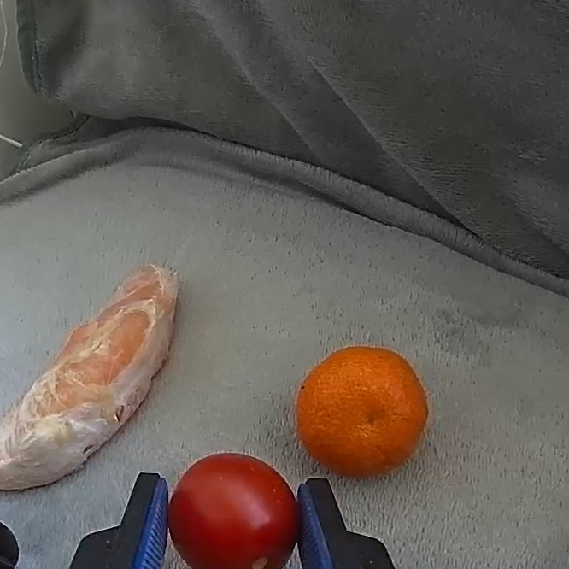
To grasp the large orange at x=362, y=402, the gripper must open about 1.4 inches.
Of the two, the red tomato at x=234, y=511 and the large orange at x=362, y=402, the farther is the large orange.
